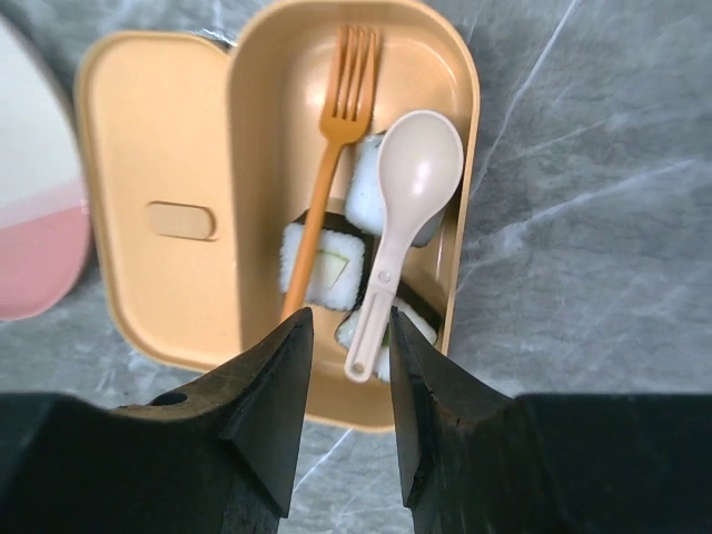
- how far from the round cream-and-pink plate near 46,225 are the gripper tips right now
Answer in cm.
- 22.5 cm
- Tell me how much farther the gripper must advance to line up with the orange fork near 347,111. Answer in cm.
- 10.3 cm
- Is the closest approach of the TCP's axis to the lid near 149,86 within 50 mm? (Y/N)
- N
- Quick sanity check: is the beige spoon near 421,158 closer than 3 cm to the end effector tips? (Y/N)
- N
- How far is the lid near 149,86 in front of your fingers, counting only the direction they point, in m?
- 0.128 m
